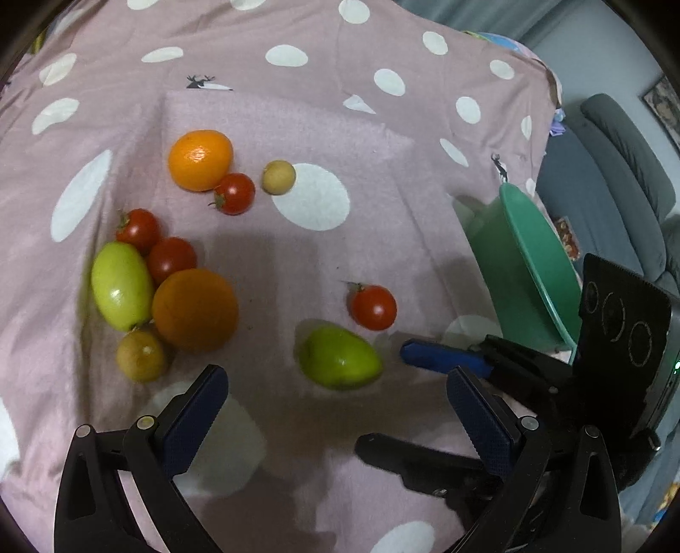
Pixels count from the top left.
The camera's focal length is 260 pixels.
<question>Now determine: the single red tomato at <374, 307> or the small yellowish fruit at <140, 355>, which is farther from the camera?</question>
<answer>My answer is the single red tomato.</answer>
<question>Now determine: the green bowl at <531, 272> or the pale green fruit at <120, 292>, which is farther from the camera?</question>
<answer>My answer is the green bowl.</answer>
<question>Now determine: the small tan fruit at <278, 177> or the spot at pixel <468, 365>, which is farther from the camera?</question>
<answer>My answer is the small tan fruit at <278, 177>.</answer>
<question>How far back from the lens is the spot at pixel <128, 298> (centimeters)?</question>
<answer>Around 9.5 cm.</answer>
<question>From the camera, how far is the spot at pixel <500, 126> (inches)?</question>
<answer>17.2 in.</answer>
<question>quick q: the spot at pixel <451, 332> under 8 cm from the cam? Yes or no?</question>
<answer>no</answer>
